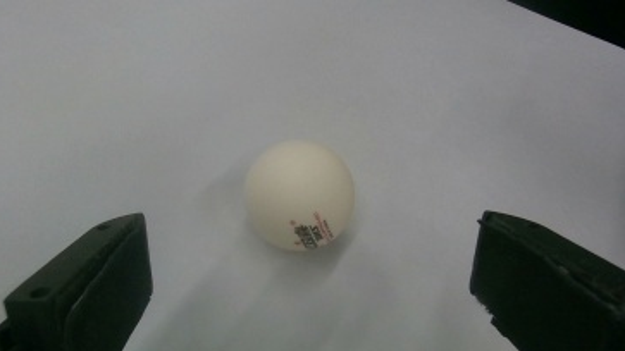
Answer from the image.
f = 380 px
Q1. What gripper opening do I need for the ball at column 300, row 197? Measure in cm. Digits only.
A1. 3.7

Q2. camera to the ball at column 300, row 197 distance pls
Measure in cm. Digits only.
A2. 11.9

